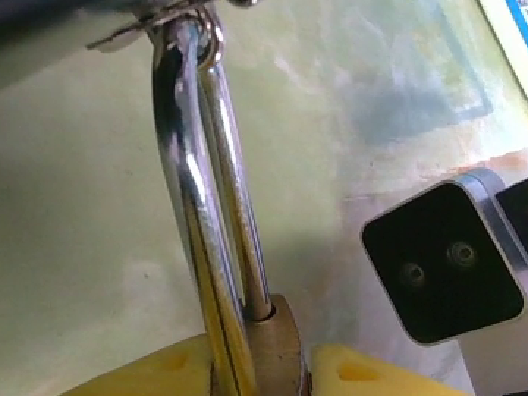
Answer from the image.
Is the hasp located at [181, 24] found on the right side of the jaws from the camera's view?
A. No
B. Yes
A
How far to the left or right of where the gripper is pointing is the brass padlock located at [292, 368]?
Right by 3 mm.
How much higher or lower than the tool line is the hasp located at [181, 24], as seen by the wrist camera?
A. down by 54 mm
B. up by 54 mm
B
